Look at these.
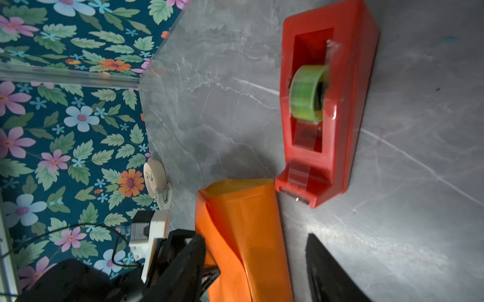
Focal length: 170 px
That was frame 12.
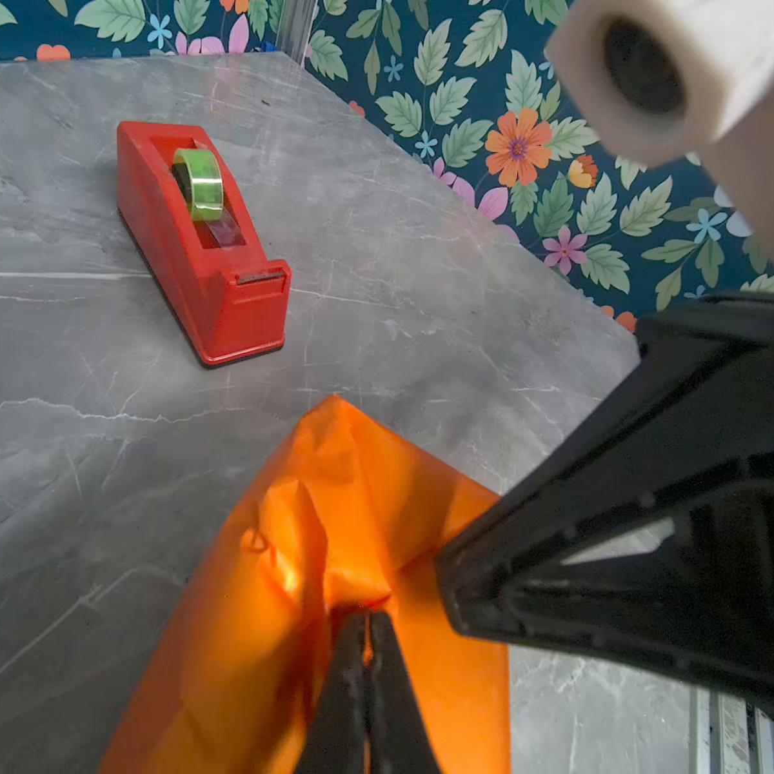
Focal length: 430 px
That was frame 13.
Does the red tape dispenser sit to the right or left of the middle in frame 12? Right.
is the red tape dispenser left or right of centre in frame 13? Left.
